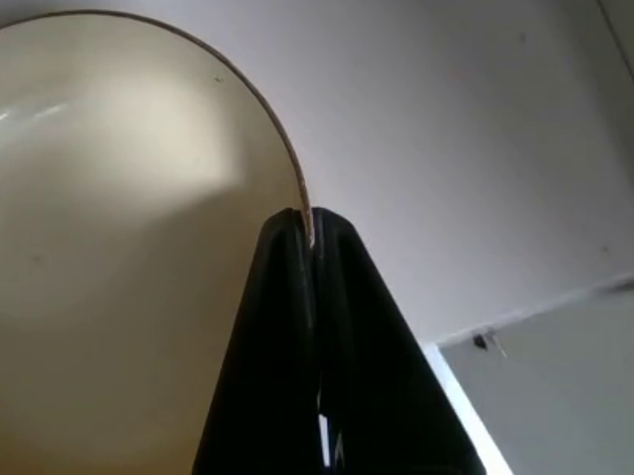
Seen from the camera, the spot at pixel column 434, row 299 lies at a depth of 17 centimeters.
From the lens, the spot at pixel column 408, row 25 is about 18 centimeters away.
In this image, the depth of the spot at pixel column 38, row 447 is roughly 14 centimeters.
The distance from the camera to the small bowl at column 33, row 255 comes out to 15 centimeters.
